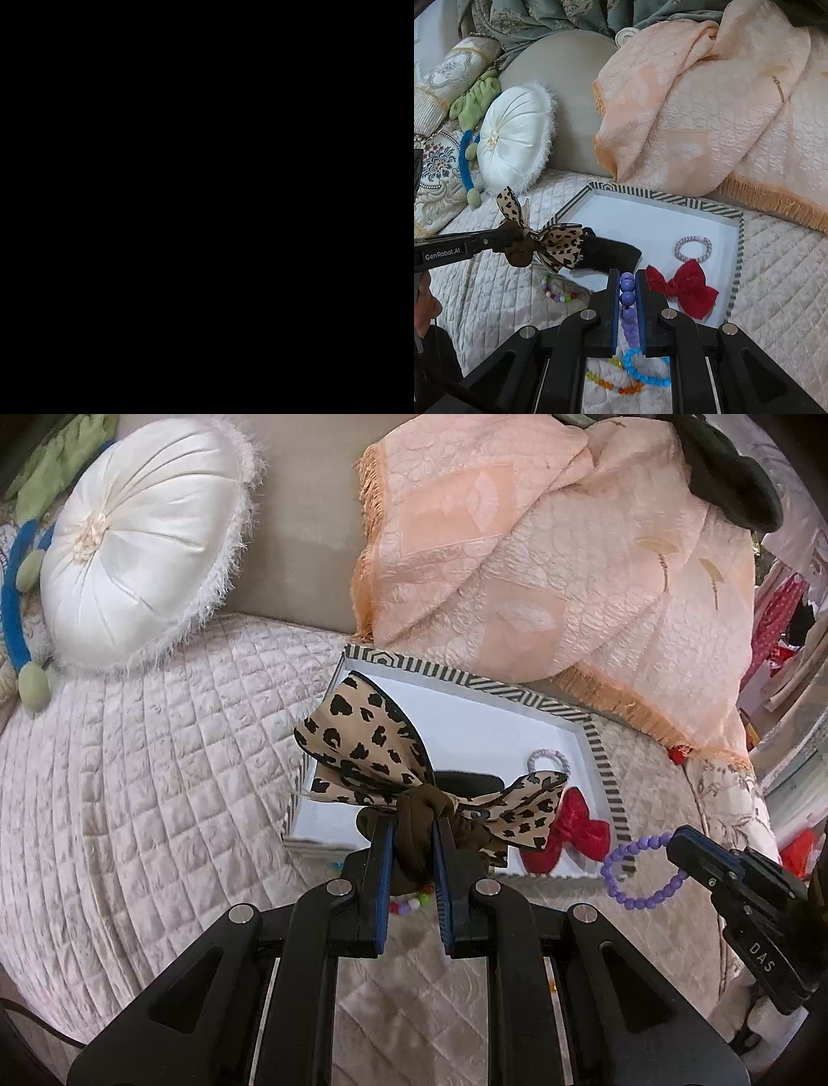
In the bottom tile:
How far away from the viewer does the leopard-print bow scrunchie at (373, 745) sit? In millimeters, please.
123 millimeters
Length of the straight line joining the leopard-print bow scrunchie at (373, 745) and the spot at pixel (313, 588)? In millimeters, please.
377 millimeters
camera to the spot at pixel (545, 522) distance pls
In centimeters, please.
29.5 centimeters
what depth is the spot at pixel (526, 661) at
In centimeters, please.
38.5 centimeters
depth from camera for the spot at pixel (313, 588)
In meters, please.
0.396 meters
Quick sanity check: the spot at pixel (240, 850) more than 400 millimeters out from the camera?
no
